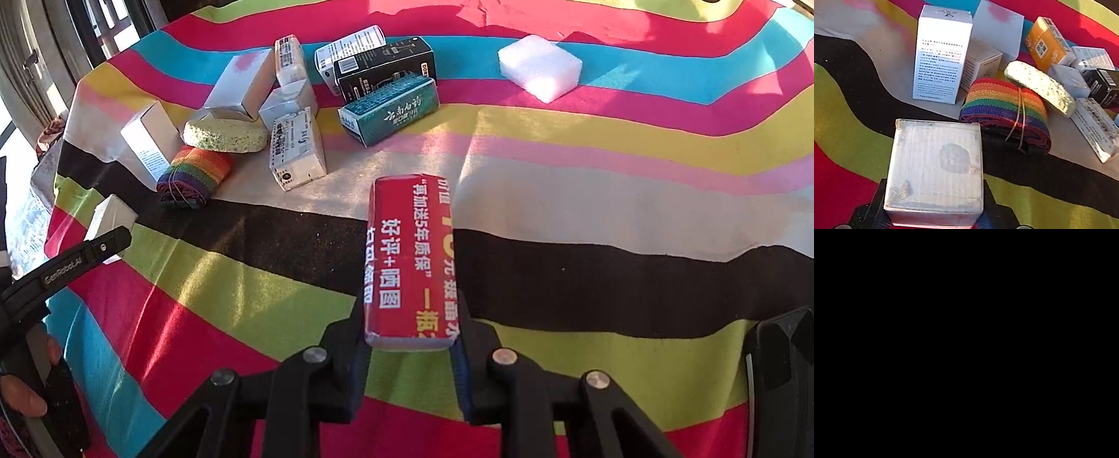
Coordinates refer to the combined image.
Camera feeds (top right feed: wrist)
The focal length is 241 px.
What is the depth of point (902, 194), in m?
0.09
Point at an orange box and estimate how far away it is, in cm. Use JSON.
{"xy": [1047, 43], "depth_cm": 26.4}
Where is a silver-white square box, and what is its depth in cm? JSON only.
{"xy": [936, 164], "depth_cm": 10.2}
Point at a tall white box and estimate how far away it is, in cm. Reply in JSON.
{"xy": [942, 57], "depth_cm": 19.1}
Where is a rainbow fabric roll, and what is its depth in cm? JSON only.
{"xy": [1005, 114], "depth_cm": 17.5}
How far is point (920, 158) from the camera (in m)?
0.10
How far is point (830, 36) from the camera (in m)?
0.20
